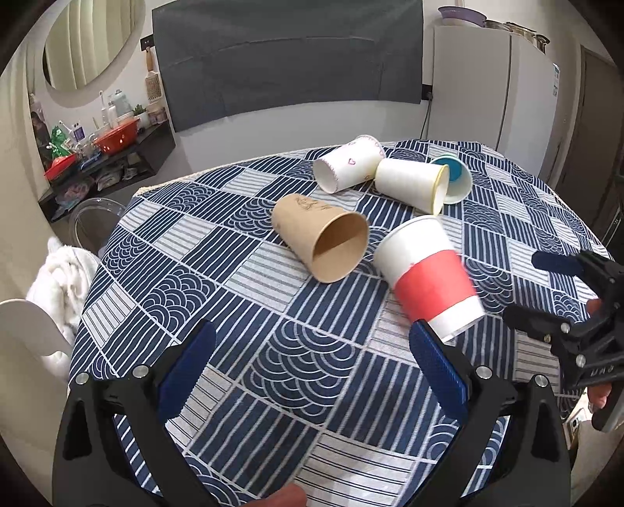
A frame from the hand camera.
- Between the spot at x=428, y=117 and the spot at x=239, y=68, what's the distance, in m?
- 0.949 m.
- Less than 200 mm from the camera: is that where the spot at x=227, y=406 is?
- Yes.
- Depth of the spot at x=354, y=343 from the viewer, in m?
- 0.184 m.
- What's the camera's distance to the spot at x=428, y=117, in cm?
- 100.2 cm.
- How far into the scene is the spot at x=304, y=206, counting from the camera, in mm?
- 219 mm.
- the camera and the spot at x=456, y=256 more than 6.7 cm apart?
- Yes.
